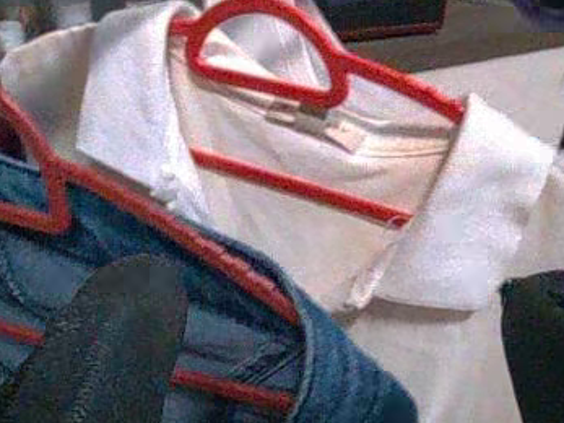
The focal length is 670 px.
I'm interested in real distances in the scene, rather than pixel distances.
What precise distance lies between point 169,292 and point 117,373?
0.025 m

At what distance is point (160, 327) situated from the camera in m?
0.091

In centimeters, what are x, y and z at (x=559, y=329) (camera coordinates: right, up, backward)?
(3.6, -1.5, -8.4)

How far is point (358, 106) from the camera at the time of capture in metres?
0.302

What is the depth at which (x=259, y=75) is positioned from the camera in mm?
298

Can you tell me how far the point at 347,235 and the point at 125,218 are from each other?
115 mm

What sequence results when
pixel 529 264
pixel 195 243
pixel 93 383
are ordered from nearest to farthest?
1. pixel 93 383
2. pixel 195 243
3. pixel 529 264

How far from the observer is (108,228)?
0.250 meters

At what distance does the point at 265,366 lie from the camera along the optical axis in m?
0.215

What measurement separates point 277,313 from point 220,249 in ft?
0.086

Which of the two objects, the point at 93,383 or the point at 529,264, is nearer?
the point at 93,383

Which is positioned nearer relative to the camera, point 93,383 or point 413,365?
point 93,383

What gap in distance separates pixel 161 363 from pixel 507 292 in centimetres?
5.3

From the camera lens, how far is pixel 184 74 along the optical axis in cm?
31.3

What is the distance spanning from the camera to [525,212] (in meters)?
0.267

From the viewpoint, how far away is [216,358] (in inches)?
8.90

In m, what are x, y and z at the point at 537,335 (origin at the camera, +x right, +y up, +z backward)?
(0.035, -0.017, -0.090)

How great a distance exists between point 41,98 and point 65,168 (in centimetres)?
12.0

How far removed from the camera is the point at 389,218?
0.304m

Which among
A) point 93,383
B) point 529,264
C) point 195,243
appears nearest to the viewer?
point 93,383

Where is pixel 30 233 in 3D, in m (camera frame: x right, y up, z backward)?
(-0.102, -0.009, -0.269)

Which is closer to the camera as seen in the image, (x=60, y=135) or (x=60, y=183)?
(x=60, y=183)

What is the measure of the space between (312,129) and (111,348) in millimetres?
241
